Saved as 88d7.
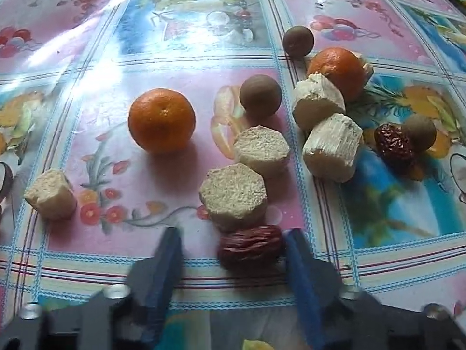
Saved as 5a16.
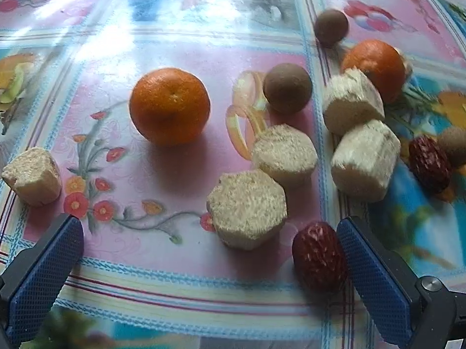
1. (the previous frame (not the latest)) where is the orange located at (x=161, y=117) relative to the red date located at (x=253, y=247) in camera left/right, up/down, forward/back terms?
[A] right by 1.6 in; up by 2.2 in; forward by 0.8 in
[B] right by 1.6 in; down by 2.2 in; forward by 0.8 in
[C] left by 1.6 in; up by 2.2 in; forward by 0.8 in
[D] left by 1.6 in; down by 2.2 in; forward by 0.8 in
[C] left by 1.6 in; up by 2.2 in; forward by 0.8 in
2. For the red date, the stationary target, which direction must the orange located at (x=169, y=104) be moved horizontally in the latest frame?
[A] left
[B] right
[B] right
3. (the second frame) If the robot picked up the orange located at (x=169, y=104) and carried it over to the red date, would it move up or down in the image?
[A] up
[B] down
[B] down
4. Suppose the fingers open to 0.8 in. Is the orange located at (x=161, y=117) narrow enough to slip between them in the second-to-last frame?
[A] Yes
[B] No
[B] No
